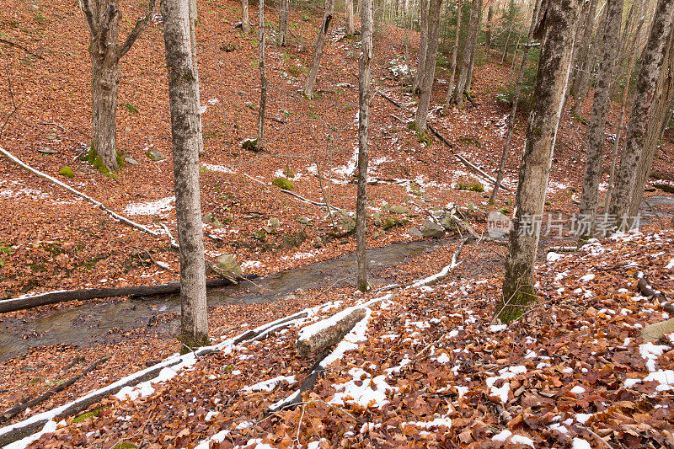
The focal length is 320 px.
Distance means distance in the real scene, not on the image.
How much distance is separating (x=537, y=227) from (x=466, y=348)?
171cm

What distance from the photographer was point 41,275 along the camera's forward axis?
7.93 meters

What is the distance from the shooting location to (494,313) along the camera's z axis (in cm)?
432

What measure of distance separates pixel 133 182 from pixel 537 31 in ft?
44.2

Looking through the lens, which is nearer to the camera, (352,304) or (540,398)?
(540,398)

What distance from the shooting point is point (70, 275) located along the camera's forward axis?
825 centimetres

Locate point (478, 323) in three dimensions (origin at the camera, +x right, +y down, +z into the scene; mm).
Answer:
(1923, 1347, 4363)

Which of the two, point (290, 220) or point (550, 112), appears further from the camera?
point (290, 220)

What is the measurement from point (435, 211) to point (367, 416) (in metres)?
12.3

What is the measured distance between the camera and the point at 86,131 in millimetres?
13617

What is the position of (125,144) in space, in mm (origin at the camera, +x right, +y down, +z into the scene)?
(-9344, -3530, 14203)

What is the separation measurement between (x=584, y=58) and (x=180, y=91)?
28996 mm

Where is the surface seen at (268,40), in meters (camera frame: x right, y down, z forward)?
(-5.43, -14.58, 25.45)

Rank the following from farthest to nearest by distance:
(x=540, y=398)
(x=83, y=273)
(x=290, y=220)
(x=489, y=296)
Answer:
1. (x=290, y=220)
2. (x=83, y=273)
3. (x=489, y=296)
4. (x=540, y=398)

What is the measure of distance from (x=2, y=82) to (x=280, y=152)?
38.5ft

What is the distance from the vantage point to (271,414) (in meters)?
3.41

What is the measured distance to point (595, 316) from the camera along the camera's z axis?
12.5 ft

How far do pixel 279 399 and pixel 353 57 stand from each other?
2705cm

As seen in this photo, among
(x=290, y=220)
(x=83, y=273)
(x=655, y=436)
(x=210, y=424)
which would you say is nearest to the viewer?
(x=655, y=436)

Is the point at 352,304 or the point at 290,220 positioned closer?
the point at 352,304

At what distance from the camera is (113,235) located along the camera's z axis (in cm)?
950

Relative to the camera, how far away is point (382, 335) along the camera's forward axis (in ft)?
15.4

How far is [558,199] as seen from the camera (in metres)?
16.8
